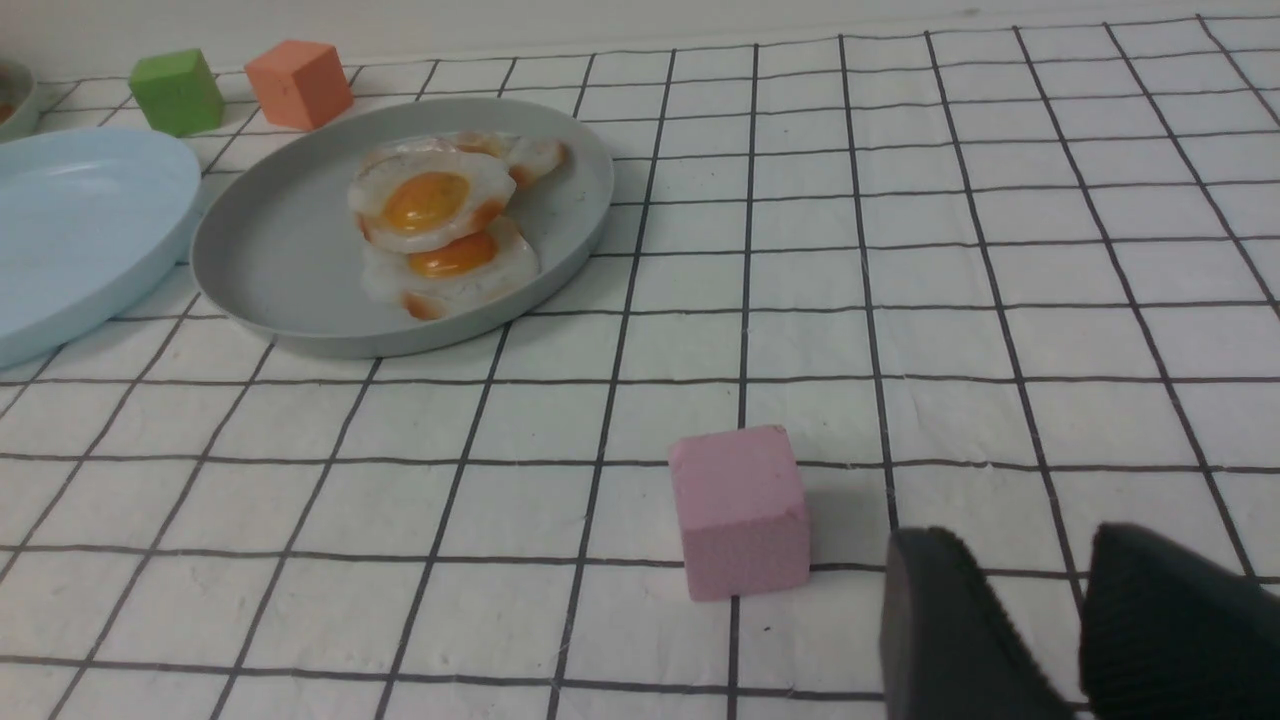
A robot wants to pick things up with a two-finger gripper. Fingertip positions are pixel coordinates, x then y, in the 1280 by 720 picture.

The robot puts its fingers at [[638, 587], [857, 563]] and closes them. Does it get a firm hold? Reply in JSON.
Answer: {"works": true}

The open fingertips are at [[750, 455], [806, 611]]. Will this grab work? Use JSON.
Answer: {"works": true}

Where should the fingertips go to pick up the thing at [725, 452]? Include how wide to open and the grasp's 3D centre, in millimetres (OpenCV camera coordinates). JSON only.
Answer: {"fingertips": [[643, 546], [834, 519]], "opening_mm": 58, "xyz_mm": [24, 47, 272]}

